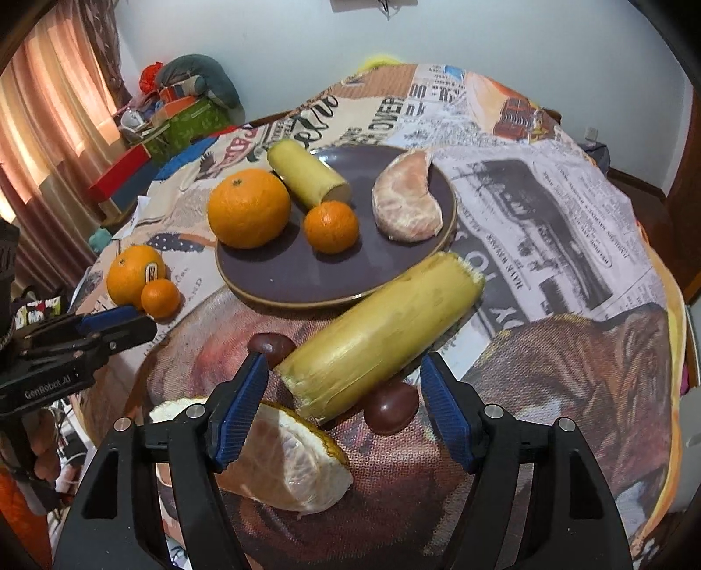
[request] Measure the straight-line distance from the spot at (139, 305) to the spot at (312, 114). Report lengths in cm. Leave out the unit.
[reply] 41.3
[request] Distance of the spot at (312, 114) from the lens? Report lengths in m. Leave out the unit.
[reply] 0.406
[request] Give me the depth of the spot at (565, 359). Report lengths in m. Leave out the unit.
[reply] 0.110
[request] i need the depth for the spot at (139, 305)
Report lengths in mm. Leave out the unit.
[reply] 181
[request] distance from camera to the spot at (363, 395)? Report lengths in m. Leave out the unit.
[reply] 0.112
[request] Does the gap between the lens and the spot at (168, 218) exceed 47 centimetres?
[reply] nope
